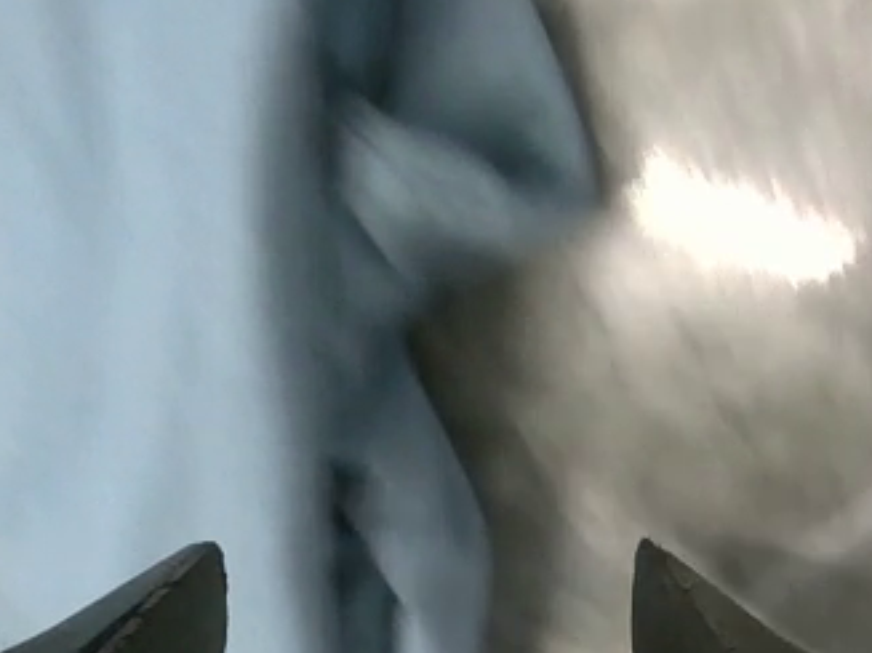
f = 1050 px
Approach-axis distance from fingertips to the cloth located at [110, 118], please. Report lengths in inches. 2.3
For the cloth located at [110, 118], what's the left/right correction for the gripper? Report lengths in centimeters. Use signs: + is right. -4.9
